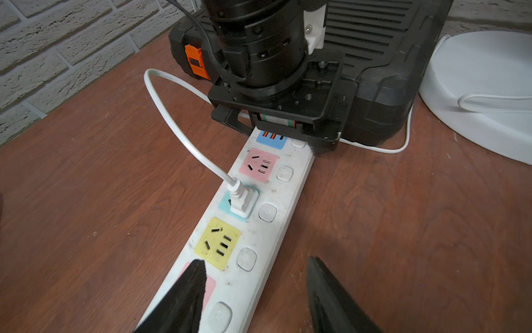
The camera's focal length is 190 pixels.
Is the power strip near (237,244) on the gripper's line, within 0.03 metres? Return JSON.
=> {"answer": false}
